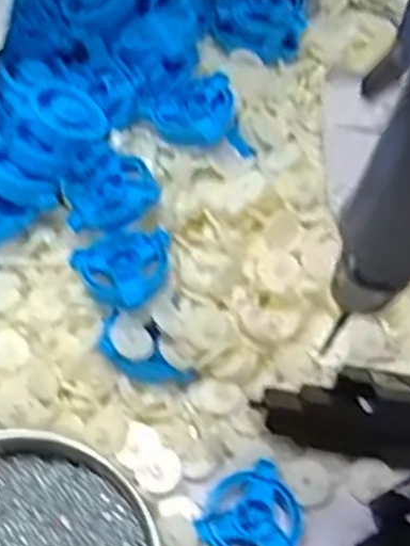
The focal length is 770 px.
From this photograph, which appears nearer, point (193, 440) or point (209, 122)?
point (193, 440)

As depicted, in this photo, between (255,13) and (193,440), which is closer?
(193,440)

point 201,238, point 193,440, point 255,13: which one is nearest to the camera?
point 193,440

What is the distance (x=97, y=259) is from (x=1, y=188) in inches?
2.85

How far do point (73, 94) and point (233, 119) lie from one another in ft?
0.316

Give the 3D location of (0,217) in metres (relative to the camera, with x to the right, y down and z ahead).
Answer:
(-0.119, -0.032, 0.444)

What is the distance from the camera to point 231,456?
1.310 ft

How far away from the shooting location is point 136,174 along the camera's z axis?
1.444 ft

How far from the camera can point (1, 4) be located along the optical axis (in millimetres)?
455

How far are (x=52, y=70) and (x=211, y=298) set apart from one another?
190 millimetres

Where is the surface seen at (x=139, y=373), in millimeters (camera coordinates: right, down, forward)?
(-35, 53, 398)

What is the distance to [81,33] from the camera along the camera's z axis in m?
0.506

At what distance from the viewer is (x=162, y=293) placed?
422 mm

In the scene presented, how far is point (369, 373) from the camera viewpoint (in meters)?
0.410

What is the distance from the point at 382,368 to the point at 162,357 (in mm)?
121

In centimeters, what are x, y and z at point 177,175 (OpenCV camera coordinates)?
(-1.7, -5.6, 46.2)

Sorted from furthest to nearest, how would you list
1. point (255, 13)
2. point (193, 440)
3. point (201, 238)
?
1. point (255, 13)
2. point (201, 238)
3. point (193, 440)

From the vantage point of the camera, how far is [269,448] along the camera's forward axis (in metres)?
0.402

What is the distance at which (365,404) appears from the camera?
398 mm

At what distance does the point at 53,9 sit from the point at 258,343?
10.08 inches

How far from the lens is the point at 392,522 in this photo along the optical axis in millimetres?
373

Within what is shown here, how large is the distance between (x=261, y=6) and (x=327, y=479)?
0.970 ft
